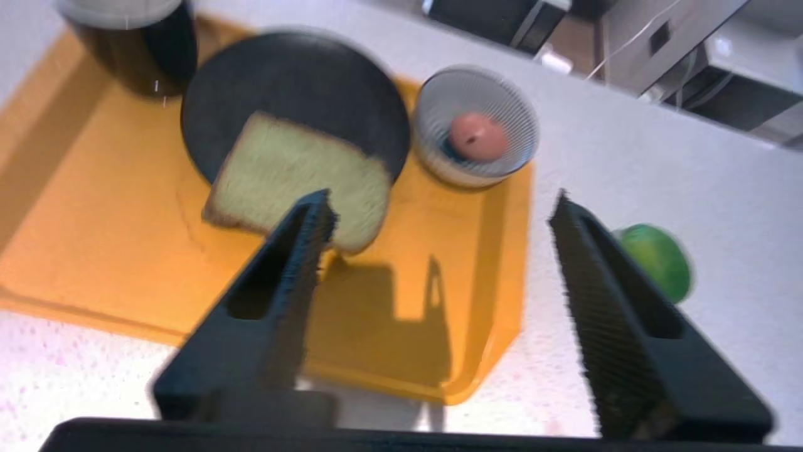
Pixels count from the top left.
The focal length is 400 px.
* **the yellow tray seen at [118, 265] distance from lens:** 299mm.
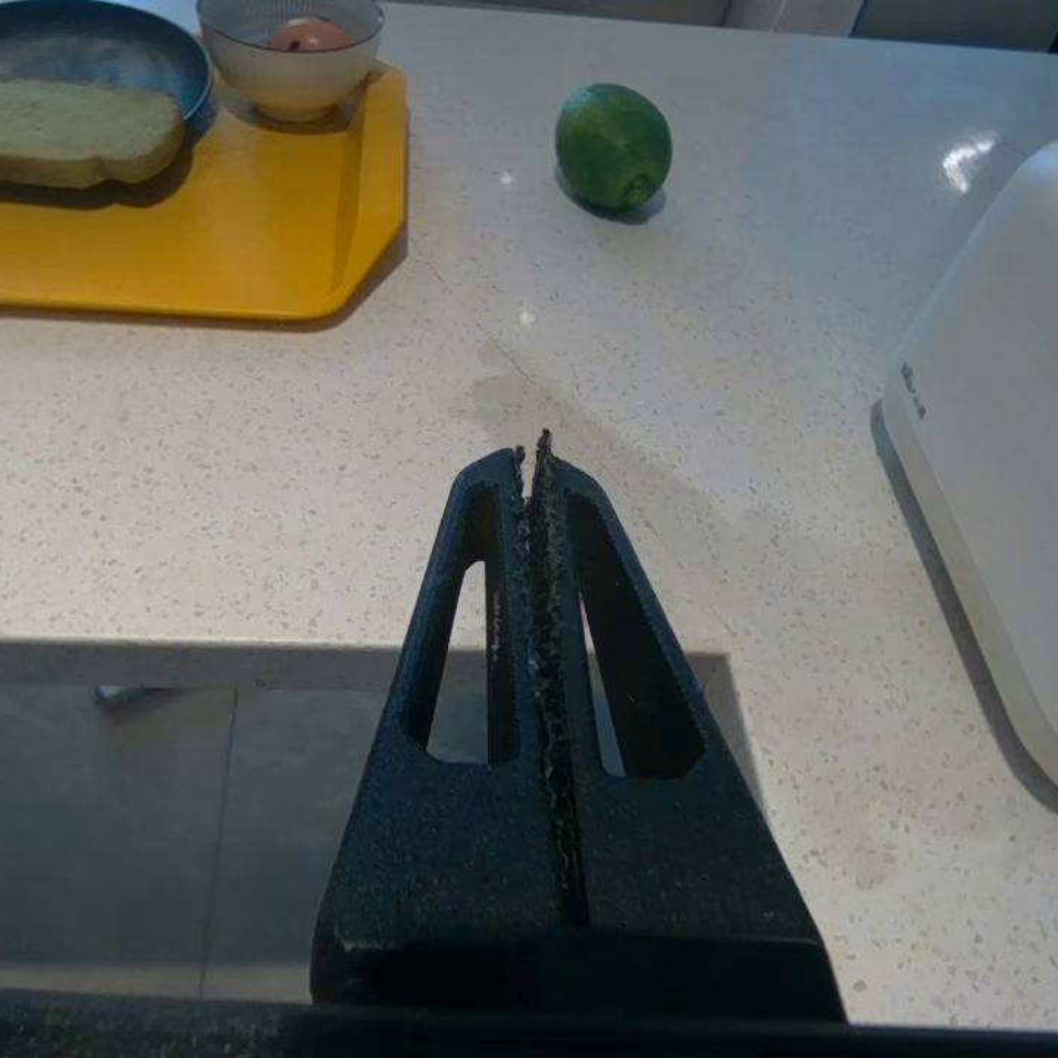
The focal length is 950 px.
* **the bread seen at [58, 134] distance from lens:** 529mm.
